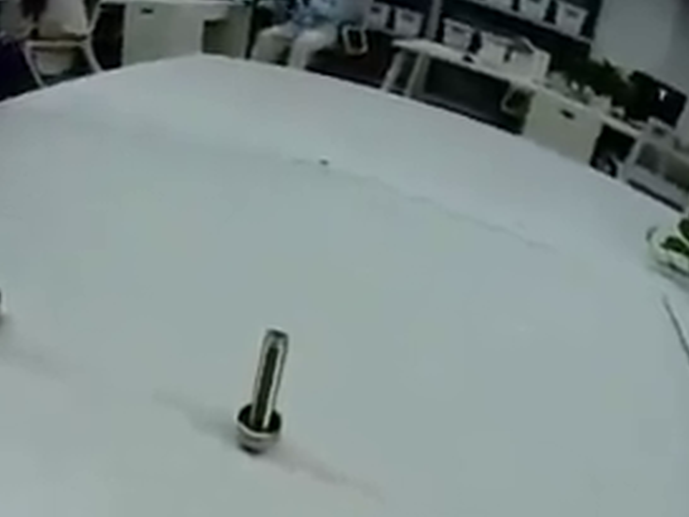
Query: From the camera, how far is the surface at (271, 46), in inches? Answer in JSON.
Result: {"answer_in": 168.3}
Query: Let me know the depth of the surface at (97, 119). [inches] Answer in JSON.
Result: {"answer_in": 23.8}
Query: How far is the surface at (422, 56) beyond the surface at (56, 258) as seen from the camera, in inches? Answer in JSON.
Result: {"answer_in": 175.6}
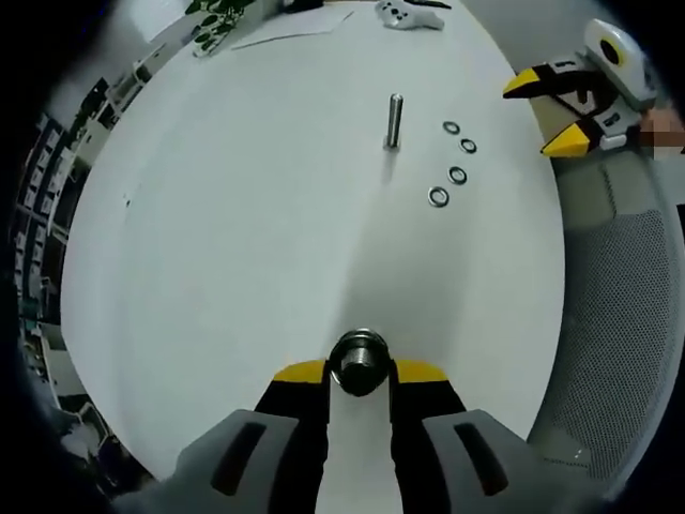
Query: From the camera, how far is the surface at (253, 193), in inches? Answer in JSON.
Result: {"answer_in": 7.6}
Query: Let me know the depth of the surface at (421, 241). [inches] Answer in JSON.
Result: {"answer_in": 6.8}
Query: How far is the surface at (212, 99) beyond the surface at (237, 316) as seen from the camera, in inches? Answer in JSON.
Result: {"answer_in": 2.8}
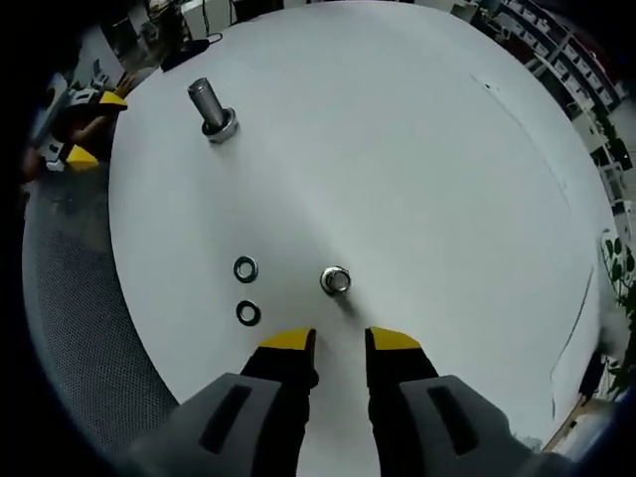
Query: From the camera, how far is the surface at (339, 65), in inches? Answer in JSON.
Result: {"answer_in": 7.8}
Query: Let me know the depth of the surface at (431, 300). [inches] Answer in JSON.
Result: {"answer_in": 5.6}
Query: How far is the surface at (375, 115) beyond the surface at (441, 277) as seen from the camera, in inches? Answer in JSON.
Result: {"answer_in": 1.3}
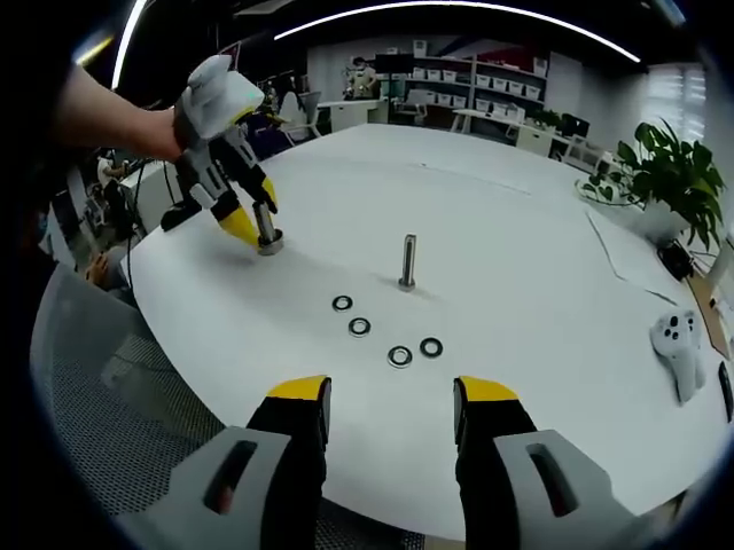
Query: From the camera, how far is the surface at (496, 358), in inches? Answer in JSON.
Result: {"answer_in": 7.1}
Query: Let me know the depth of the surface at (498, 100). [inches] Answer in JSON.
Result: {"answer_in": 141.3}
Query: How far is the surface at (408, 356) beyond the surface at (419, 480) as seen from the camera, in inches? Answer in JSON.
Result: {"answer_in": 2.8}
